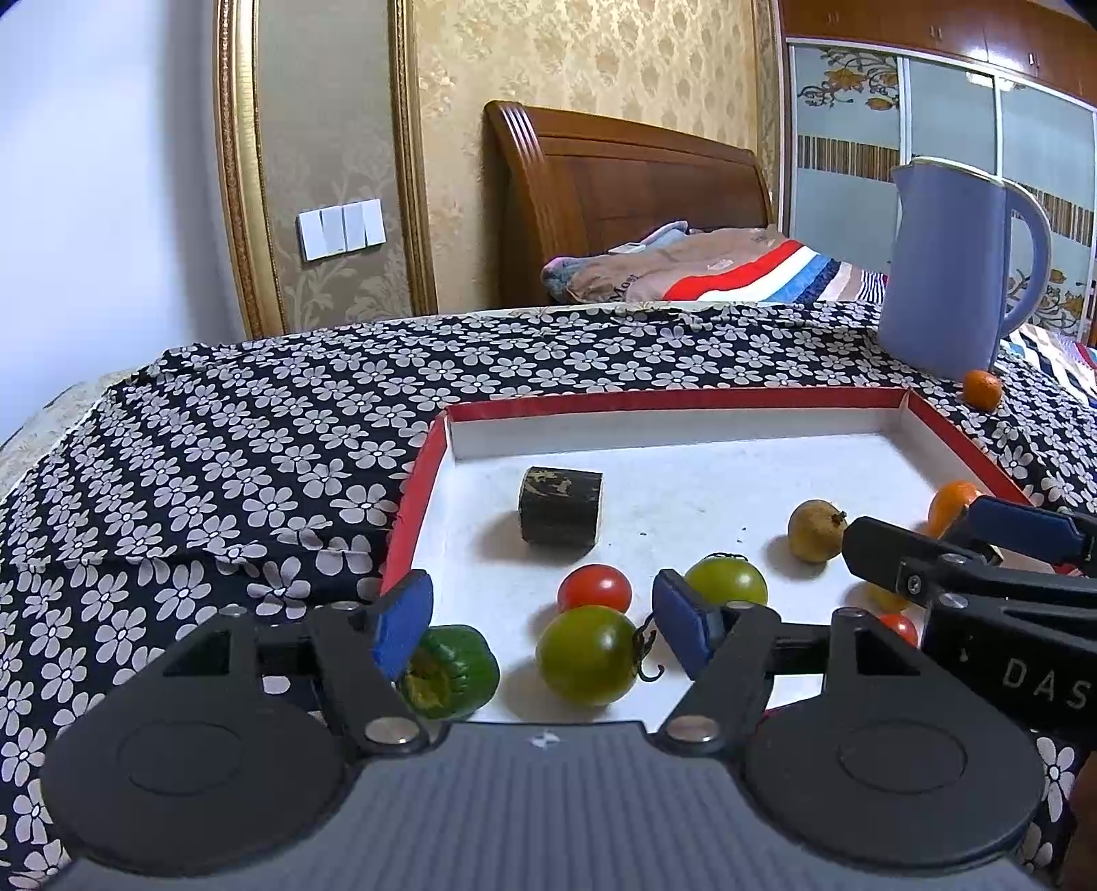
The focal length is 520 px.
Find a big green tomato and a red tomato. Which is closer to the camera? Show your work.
Big green tomato: at (587, 655), depth ≈ 15.2 cm
Red tomato: at (595, 588), depth ≈ 18.3 cm
Depths: 15.2 < 18.3
Closer: big green tomato
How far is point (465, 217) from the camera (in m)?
1.081
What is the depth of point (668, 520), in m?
0.246
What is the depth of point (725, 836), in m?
0.041
